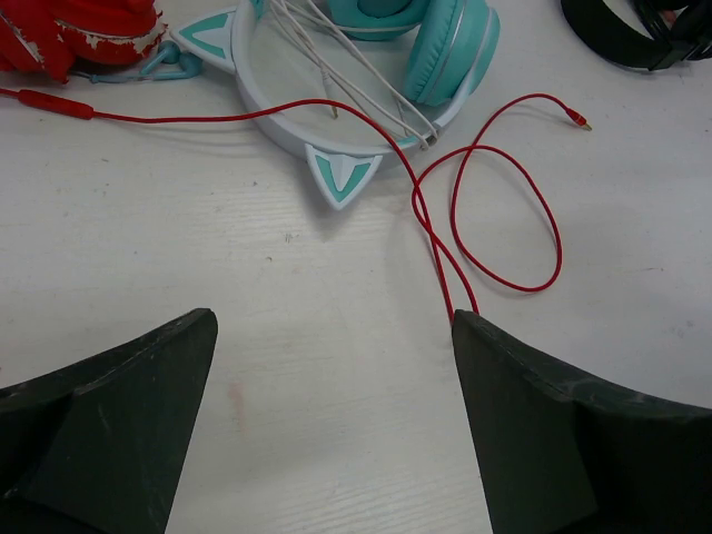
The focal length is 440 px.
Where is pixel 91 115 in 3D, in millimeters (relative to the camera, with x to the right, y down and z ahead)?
(-168, -102, 283)

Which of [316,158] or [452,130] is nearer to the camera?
[316,158]

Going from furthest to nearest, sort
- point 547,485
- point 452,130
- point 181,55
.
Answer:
point 452,130 > point 181,55 > point 547,485

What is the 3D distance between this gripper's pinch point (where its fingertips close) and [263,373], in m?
0.12

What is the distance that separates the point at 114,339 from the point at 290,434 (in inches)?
4.44

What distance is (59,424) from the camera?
72 mm

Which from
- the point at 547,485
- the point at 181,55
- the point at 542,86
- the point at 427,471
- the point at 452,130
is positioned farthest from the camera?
the point at 542,86

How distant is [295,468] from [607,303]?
0.27 metres

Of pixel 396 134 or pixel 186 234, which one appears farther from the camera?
pixel 396 134

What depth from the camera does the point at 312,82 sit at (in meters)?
0.34

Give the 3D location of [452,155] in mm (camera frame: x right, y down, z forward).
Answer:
(83, -92, 347)

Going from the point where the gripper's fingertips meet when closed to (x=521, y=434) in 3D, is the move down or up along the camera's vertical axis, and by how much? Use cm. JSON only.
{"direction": "down", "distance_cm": 1.7}

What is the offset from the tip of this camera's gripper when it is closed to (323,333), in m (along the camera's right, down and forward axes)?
(-0.010, 0.022, 0.125)

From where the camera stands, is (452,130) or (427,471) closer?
(427,471)

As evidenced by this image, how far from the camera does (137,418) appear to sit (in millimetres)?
98

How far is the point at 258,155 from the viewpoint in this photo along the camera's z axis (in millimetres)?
307

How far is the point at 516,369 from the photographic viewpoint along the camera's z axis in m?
0.09

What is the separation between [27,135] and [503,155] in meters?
0.34

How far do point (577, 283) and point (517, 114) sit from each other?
0.528 ft

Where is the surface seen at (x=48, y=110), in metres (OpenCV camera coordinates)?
(-0.194, -0.104, 0.279)

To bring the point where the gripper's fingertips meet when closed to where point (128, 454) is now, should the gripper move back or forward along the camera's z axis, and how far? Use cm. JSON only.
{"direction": "back", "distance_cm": 5.5}

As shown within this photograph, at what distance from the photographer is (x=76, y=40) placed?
258mm

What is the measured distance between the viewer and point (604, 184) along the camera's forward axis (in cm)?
38.5

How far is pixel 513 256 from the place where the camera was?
0.33 metres

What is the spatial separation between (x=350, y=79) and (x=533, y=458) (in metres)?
0.33

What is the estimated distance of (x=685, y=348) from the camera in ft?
1.12

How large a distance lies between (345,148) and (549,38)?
298mm
